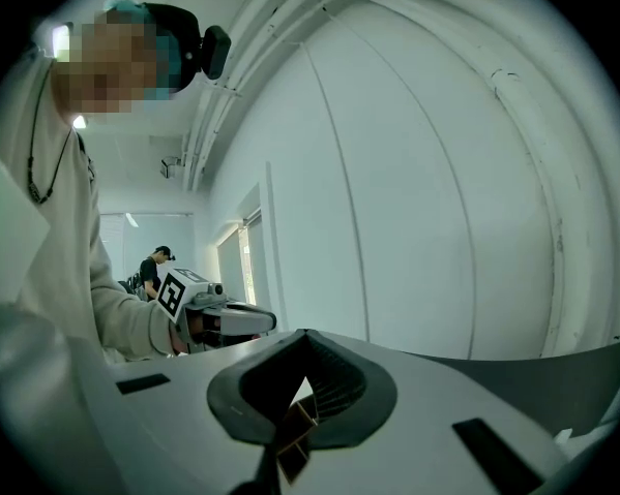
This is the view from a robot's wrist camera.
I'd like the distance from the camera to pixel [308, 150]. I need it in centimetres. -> 63.6 cm
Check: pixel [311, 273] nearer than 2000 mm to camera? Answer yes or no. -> yes
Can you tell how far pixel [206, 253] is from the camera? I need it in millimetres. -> 2436 mm
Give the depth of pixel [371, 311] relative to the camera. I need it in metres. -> 0.453 m
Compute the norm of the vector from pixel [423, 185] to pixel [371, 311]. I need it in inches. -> 15.5 in
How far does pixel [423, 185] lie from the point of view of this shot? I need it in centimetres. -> 34.2 cm
